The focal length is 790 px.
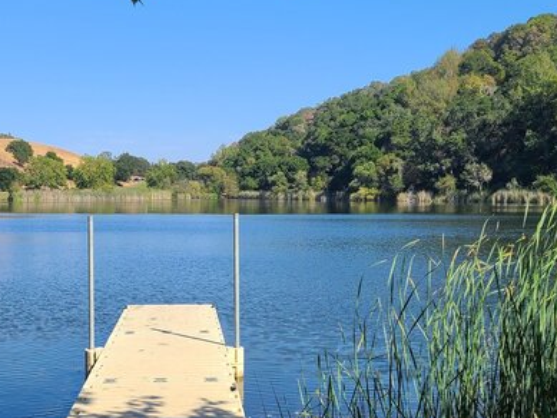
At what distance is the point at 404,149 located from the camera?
8078 cm

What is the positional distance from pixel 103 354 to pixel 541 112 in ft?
199

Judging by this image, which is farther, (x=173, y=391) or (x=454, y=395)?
(x=173, y=391)

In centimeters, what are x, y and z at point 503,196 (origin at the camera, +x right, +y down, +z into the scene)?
(1738, -83, 6254)

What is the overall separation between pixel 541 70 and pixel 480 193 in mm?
17348

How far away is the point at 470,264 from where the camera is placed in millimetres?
4330

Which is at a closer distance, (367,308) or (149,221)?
(367,308)

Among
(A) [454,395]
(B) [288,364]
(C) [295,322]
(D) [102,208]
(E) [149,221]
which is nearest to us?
(A) [454,395]

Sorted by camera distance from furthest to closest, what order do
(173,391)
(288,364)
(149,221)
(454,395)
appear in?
(149,221) → (288,364) → (173,391) → (454,395)

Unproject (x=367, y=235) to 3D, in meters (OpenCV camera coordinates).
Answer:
(3.42, 1.07, 30.80)

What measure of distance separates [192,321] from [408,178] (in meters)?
67.7

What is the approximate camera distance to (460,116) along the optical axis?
7369 centimetres

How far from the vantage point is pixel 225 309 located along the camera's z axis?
13325mm

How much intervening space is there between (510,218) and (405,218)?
5.78m

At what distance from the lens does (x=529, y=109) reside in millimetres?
65526

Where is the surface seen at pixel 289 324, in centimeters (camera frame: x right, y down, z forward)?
(17, 178, 1199)

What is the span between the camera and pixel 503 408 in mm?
3924

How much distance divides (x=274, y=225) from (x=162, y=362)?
3153 centimetres

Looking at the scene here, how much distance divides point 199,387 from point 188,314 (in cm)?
410

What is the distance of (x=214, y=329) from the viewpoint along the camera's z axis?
9.45 m

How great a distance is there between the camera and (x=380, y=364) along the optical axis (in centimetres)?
904

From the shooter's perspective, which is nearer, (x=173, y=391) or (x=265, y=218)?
(x=173, y=391)

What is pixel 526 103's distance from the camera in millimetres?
66327
